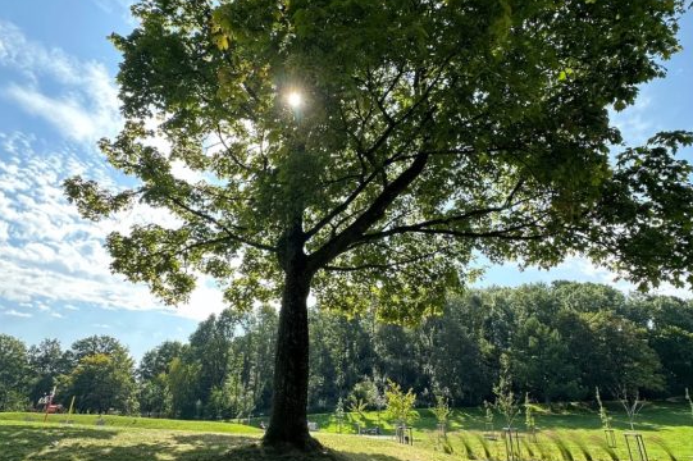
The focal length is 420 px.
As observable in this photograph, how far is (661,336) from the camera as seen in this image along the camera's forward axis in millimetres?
76758

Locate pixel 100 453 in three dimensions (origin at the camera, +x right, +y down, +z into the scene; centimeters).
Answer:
(-512, 465, 876)

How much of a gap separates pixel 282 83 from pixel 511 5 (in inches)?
134

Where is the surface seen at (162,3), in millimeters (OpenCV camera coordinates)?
(-4892, -6026, 10878)

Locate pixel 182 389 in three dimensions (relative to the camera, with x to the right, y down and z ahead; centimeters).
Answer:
(-2684, 2603, 6873)

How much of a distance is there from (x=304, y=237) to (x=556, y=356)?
225ft

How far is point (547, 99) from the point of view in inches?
331

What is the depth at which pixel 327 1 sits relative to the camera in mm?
5362

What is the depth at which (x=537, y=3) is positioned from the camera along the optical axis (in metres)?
5.65

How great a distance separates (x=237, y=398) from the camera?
7191 cm

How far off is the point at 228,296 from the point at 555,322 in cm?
7371

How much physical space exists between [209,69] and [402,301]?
35.7ft

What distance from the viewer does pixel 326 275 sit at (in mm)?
17056

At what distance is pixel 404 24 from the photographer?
5519mm

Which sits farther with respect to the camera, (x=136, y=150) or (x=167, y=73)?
(x=136, y=150)

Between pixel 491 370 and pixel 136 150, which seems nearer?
pixel 136 150

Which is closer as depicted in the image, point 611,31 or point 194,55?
point 611,31

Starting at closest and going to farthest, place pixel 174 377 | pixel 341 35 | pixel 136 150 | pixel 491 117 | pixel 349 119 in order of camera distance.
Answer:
pixel 341 35 → pixel 491 117 → pixel 349 119 → pixel 136 150 → pixel 174 377

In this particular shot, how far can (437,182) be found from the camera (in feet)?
40.0

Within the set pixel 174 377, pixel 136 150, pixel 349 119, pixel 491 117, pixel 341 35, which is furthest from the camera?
pixel 174 377

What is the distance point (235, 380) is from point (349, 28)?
7902cm

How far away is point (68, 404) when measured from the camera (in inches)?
2927

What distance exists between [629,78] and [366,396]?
67514mm
